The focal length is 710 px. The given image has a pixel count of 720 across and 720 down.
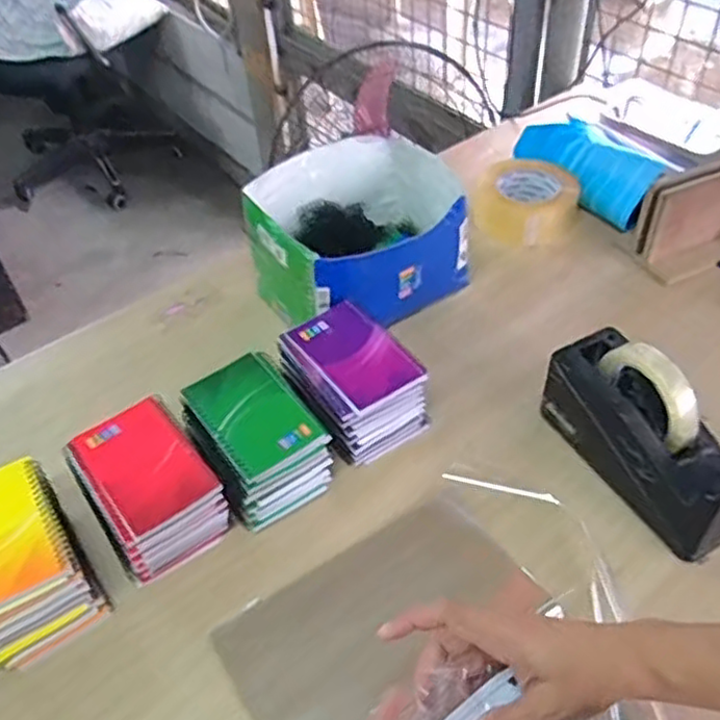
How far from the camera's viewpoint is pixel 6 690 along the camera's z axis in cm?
60.9

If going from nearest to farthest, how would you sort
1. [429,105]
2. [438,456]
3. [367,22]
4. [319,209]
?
[438,456] < [319,209] < [429,105] < [367,22]

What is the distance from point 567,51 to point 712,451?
0.985m

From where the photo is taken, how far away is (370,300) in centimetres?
82.7

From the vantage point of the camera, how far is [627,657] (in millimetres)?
424

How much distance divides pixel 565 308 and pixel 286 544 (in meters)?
0.471

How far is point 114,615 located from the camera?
25.50 inches

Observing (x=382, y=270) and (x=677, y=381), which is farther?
(x=382, y=270)

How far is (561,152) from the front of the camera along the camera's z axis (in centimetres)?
105.1

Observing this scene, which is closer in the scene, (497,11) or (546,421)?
(546,421)

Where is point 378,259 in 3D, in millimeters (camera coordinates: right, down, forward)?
(20, -112, 797)

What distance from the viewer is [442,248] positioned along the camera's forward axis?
829mm

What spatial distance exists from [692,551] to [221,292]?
0.632 m

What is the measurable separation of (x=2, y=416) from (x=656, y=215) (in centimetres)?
82.7

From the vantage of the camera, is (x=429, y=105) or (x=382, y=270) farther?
(x=429, y=105)

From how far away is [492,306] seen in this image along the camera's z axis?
3.042 feet

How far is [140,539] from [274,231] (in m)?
0.365

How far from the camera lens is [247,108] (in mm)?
2752

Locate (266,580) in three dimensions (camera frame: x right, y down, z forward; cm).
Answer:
(-8.8, 20.8, 67.5)

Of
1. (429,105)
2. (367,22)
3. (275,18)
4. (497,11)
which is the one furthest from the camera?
(275,18)

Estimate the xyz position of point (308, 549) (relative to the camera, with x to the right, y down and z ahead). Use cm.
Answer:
(-5.0, 18.6, 70.0)

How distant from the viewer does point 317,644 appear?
628mm

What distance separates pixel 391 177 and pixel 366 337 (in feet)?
1.085
